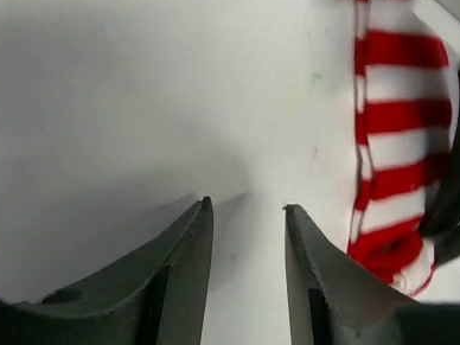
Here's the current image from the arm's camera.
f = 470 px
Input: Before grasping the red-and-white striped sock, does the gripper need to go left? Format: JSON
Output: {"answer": false}
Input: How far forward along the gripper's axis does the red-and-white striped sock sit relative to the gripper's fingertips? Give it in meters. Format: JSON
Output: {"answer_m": 0.079}
